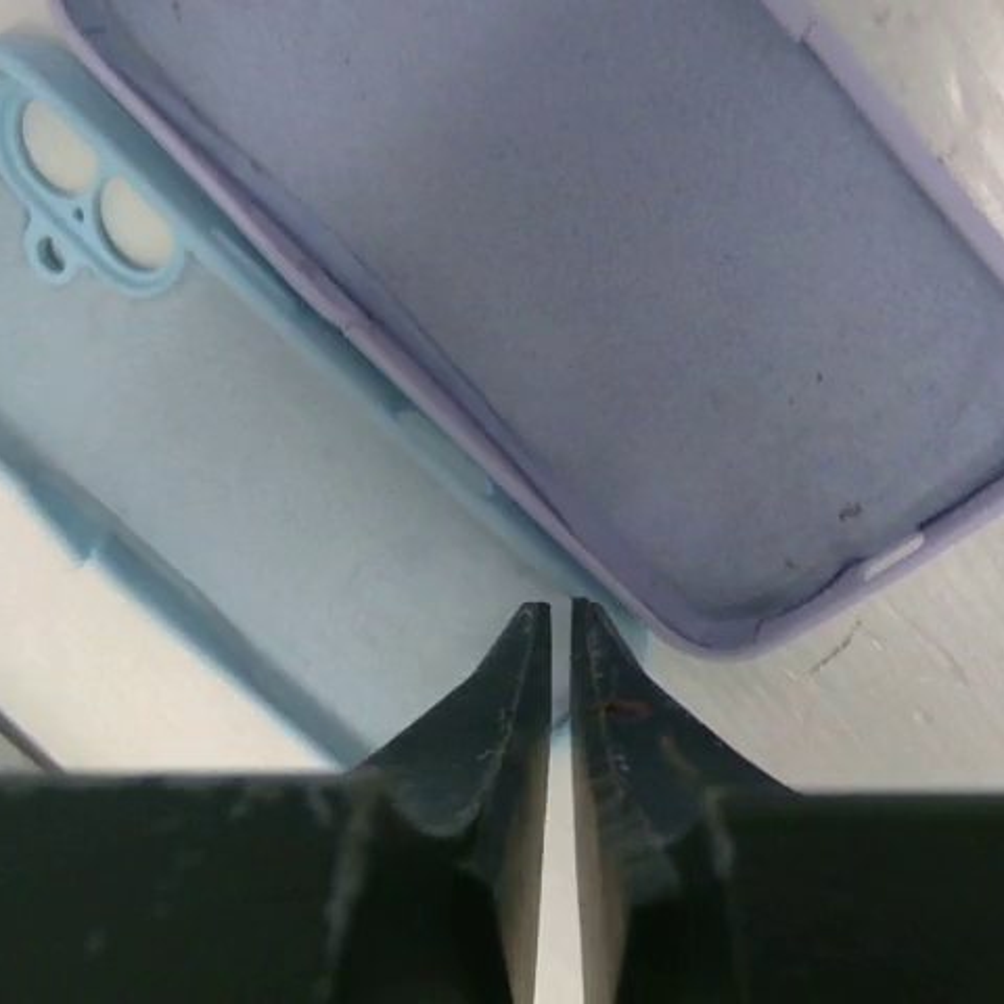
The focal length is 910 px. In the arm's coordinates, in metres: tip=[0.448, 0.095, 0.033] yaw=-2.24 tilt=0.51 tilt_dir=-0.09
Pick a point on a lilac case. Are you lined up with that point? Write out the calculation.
Lilac case: pixel (609, 208)
Going straight down, the gripper lands at: (581, 584)
Offset right in the picture ≈ 0.005 m
Offset up in the picture ≈ 0.064 m
Picture right, in the arm's axes = (cos(yaw), sin(yaw)) = (cos(-2.24), sin(-2.24)) = (-0.620, -0.784)
Picture up, in the arm's axes = (-sin(yaw), cos(yaw)) = (0.784, -0.620)
Move = offset right * picture right + offset up * picture up = 0.005 * (-0.620, -0.784) + 0.064 * (0.784, -0.620) = (0.047, -0.044) m
New position = tip + move = (0.448, 0.095) + (0.047, -0.044) = (0.495, 0.051) m
Distance to move = sqrt(0.047^2 + (-0.044)^2) = 0.064 m
Lined up (within 0.02 m)? 0.064 >= 0.02, so no
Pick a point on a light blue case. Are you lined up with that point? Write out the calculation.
Light blue case: pixel (226, 461)
Going straight down, the gripper lands at: (581, 584)
Offset right in the picture ≈ -0.066 m
Offset up in the picture ≈ 0.018 m
Picture right, in the arm's axes = (cos(yaw), sin(yaw)) = (cos(-2.24), sin(-2.24)) = (-0.620, -0.784)
Picture up, in the arm's axes = (-sin(yaw), cos(yaw)) = (0.784, -0.620)
Move = offset right * picture right + offset up * picture up = -0.066 * (-0.620, -0.784) + 0.018 * (0.784, -0.620) = (0.055, 0.041) m
New position = tip + move = (0.448, 0.095) + (0.055, 0.041) = (0.503, 0.136) m
Distance to move = sqrt(0.055^2 + 0.041^2) = 0.069 m
Lined up (within 0.02 m)? 0.069 >= 0.02, so no
